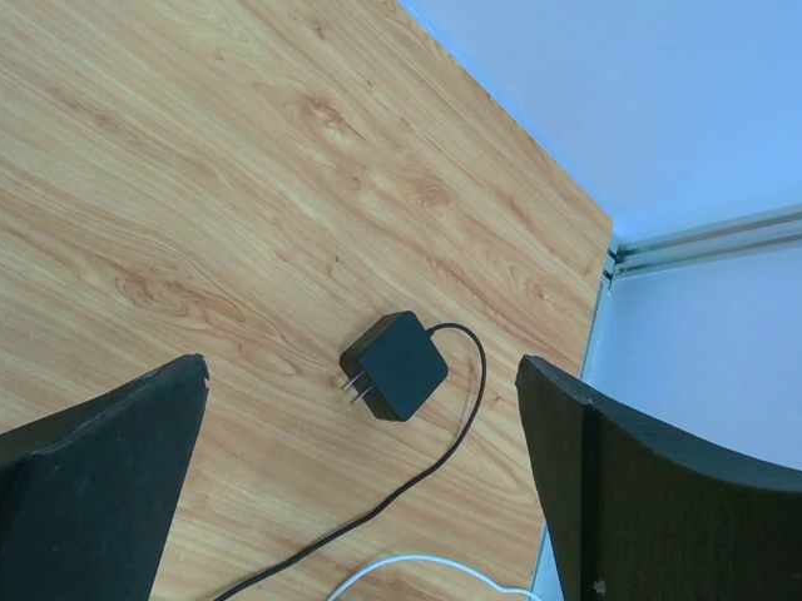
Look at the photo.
Input: Would you need to slide right to line up with the black adapter at pixel [395, 366]? (Y/N)
Output: Y
Input: Depth to the black adapter at pixel [395, 366], please. Give it in millimeters.
Output: 390
